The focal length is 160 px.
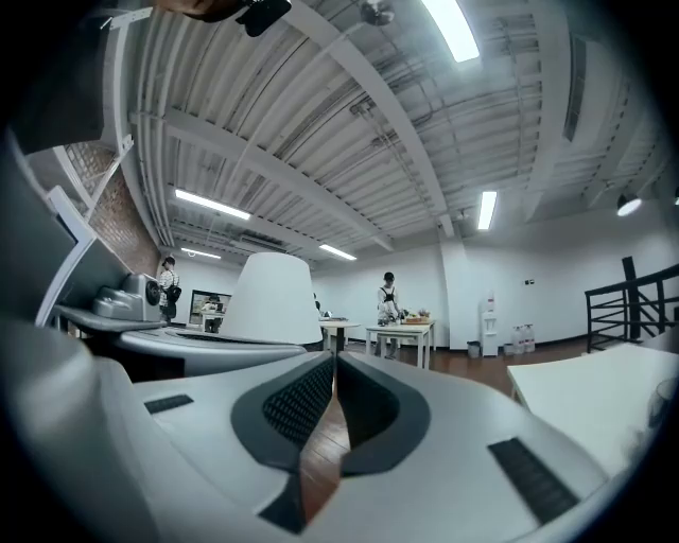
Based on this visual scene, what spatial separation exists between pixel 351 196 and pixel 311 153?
1.07 m

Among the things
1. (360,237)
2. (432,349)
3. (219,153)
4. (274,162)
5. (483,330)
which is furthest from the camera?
(360,237)

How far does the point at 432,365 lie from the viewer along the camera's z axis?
7.551ft

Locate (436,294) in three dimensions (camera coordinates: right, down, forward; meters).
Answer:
(2.228, 0.542, 3.310)

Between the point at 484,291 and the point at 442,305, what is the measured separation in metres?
0.94

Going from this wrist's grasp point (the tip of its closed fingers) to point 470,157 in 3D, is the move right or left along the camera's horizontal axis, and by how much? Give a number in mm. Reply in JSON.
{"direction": "right", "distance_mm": 1820}

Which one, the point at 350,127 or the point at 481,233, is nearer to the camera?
the point at 350,127

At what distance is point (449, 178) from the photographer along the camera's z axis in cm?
201.4

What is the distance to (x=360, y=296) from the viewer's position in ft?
15.10

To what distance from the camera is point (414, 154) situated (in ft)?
4.73

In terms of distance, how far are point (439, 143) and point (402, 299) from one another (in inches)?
129.84

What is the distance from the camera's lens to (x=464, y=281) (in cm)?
282.2

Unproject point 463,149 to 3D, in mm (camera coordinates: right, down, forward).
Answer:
(1619, -1590, 1468)

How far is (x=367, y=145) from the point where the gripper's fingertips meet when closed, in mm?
2289

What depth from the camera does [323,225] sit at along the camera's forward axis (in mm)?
3619

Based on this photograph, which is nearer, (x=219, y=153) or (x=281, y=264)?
(x=281, y=264)

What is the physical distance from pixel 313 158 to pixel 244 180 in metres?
1.22

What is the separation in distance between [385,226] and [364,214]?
0.72 m

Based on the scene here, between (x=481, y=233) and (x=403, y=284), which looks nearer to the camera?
(x=481, y=233)

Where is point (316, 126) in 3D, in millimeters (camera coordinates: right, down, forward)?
(-254, -1641, 1451)

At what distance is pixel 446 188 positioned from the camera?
7.299 ft

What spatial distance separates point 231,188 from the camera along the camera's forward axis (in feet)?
7.52

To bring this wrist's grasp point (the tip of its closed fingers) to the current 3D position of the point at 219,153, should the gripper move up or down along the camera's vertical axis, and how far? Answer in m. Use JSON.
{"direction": "up", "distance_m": 1.434}

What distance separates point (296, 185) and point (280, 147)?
542mm

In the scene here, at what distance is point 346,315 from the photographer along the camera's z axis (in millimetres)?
4779

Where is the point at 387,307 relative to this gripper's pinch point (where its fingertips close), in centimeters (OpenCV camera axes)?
(75.4, 50.7, 225.8)

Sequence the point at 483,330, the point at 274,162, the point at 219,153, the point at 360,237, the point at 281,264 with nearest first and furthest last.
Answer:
the point at 281,264, the point at 219,153, the point at 274,162, the point at 483,330, the point at 360,237
